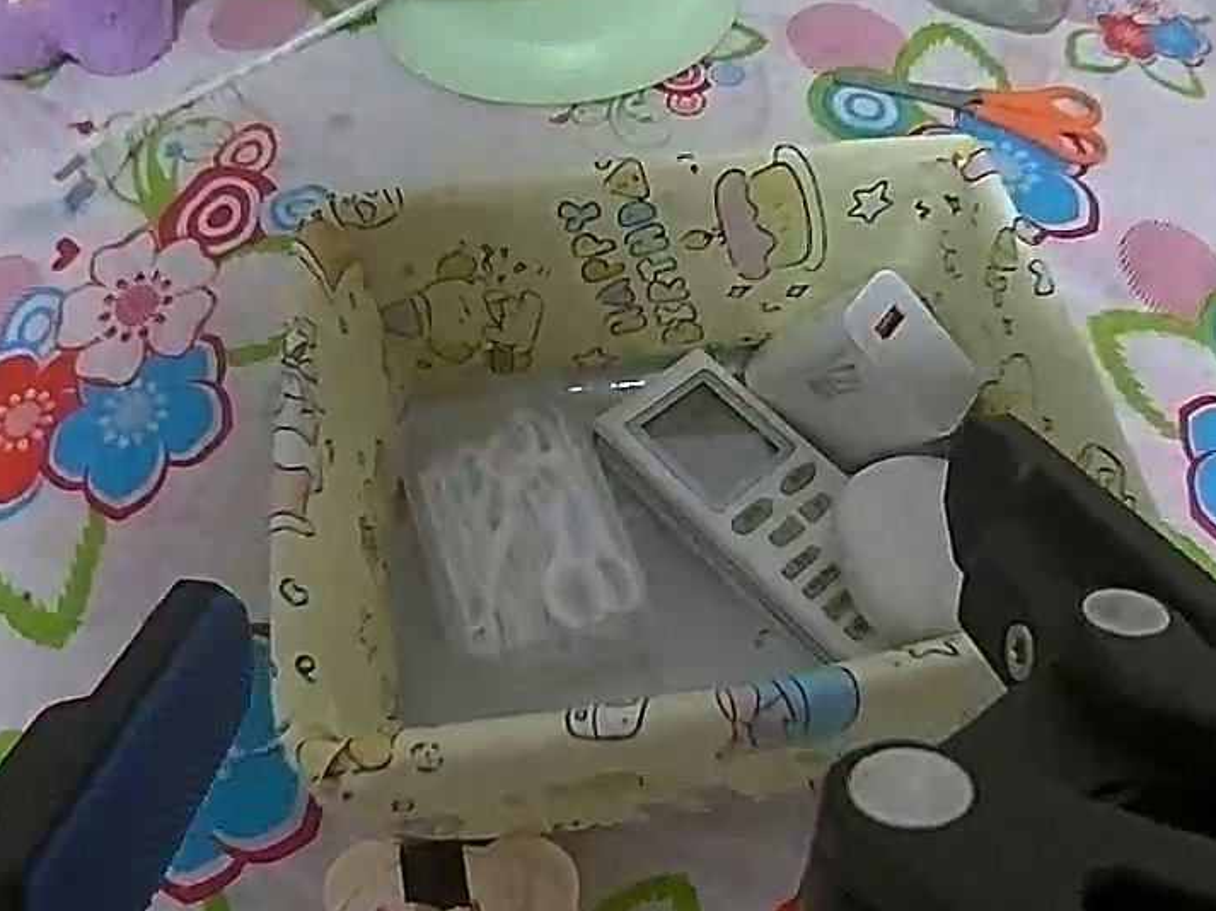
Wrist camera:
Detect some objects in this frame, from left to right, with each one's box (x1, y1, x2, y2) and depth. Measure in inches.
yellow storage box: [269, 136, 1117, 838]; 11.9 in
white remote control: [597, 350, 885, 659]; 11.6 in
white power adapter: [744, 270, 982, 471]; 11.1 in
orange scissors: [858, 75, 1107, 171]; 17.6 in

